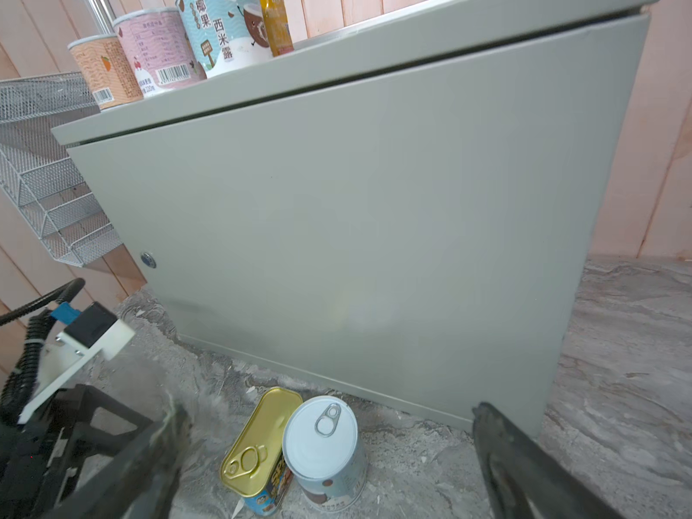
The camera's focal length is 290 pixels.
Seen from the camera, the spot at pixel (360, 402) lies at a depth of 0.369 m.
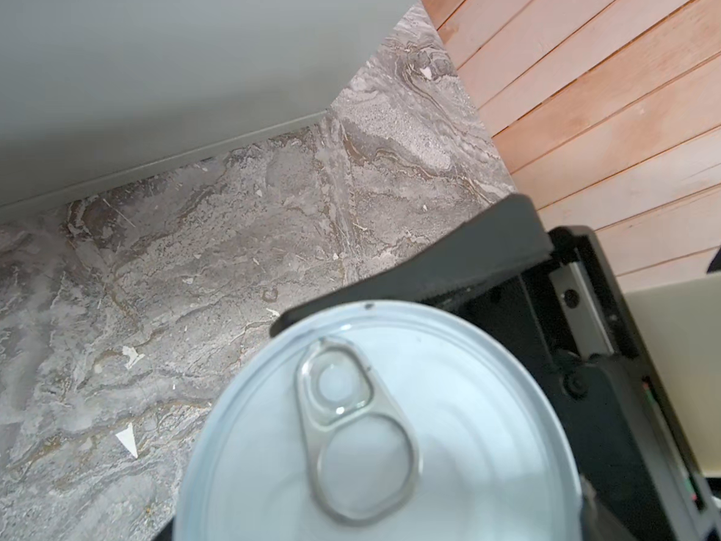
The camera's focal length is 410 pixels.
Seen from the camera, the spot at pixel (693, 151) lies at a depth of 0.507 m.
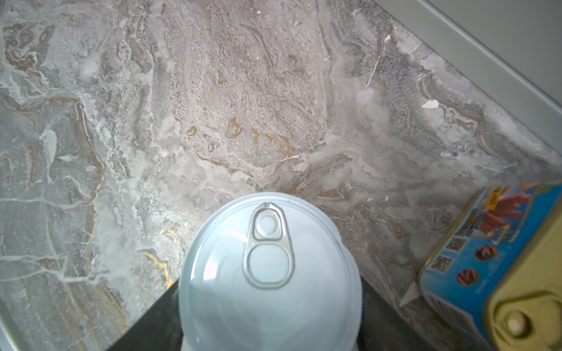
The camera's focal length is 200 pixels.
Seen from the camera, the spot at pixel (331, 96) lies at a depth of 0.158 m.
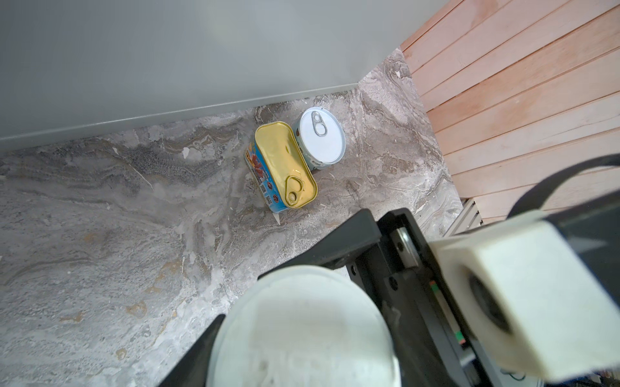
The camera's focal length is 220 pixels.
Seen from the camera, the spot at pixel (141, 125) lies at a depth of 0.229 m.
